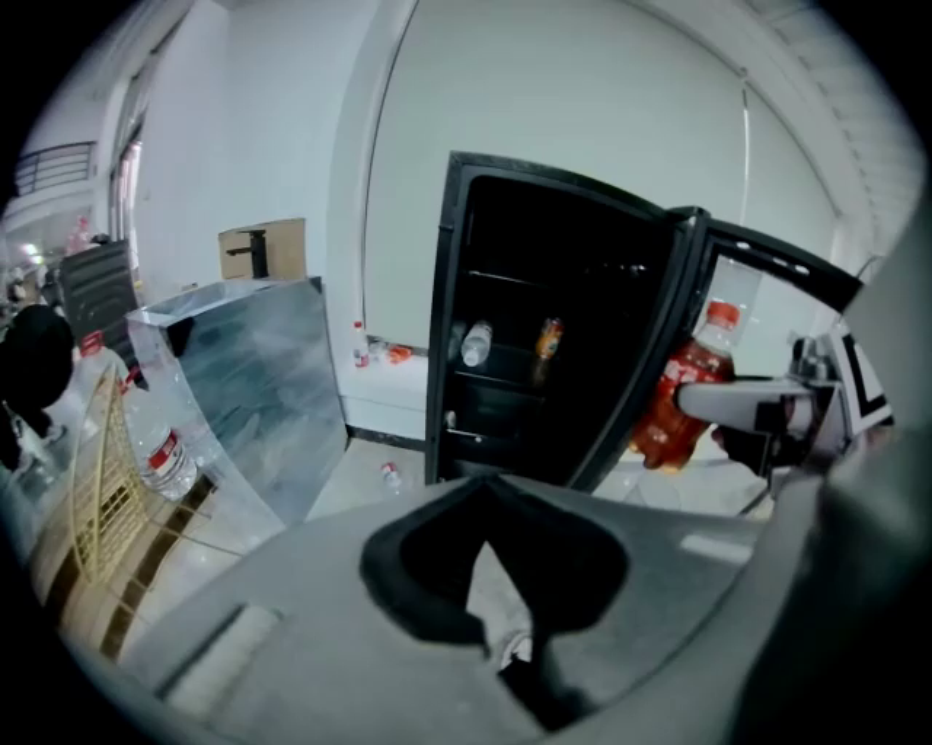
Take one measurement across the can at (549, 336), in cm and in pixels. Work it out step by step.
Real span ≈ 12.1 cm
Opposite edges: (542, 358), (556, 318)
Span in the image = √((556 − 542)² + (358 − 318)²) = 42 px
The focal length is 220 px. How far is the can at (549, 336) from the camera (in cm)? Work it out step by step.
Depth = focal length × real span ÷ span in the image = 220 × 12.1 ÷ 42 = 63.4 cm
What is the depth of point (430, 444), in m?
0.50
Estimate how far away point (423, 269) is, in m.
0.88
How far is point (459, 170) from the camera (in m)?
0.25
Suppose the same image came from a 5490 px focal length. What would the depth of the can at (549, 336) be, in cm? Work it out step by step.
Depth = focal length × real span ÷ span in the image = 5490 × 12.1 ÷ 42 = 1581.6 cm
